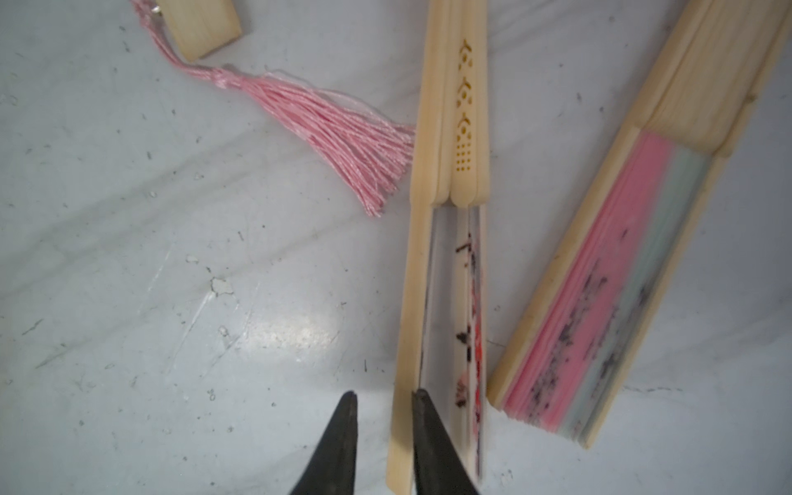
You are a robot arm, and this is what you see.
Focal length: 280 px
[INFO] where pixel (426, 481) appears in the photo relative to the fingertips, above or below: below
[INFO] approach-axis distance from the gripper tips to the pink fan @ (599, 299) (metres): 0.020
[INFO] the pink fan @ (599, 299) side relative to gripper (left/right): right
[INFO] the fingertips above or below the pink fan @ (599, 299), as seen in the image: below
